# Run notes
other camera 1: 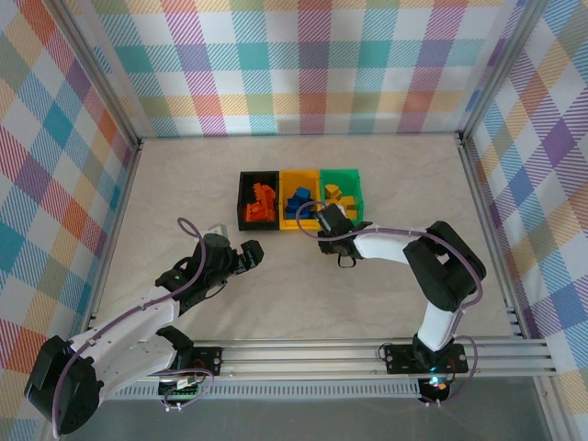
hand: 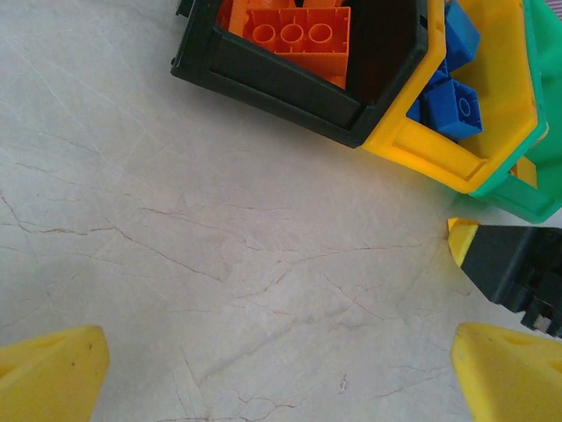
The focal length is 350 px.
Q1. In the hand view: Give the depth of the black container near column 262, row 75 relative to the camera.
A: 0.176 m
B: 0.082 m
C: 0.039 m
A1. A

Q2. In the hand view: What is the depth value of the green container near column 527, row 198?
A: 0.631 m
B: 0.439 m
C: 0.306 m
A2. C

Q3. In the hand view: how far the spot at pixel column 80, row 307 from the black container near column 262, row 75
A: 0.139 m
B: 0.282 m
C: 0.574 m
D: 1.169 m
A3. A

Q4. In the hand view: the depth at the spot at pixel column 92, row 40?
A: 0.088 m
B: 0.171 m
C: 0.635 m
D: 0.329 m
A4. B

